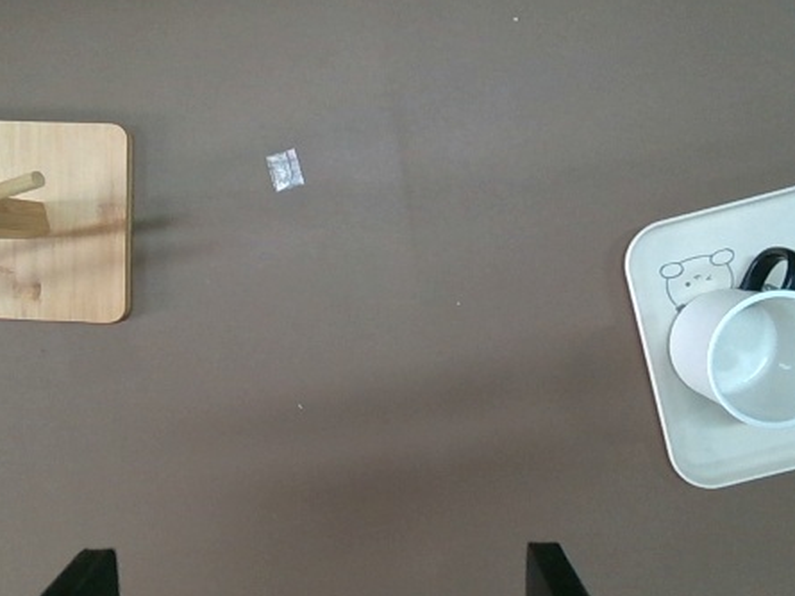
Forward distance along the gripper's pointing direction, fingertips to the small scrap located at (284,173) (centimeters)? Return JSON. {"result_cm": 40.3}
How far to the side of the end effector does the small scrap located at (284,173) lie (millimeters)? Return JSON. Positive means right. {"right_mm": -59}
